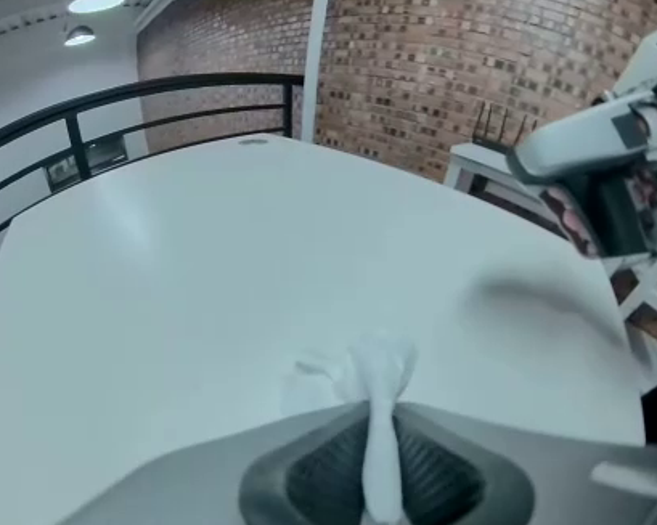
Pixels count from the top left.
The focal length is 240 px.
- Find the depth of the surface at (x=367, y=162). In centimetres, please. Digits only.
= 42.6
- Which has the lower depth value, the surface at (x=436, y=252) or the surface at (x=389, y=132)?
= surface at (x=436, y=252)
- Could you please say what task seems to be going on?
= Handling a thin white item above a table
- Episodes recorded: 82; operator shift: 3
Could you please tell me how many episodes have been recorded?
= 82 episodes
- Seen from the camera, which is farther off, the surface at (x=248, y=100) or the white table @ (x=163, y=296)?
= surface at (x=248, y=100)
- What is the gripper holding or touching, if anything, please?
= A soft, thin white item, like cloth or tissue
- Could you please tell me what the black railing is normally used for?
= It is normally used to keep people from falling off an edge.
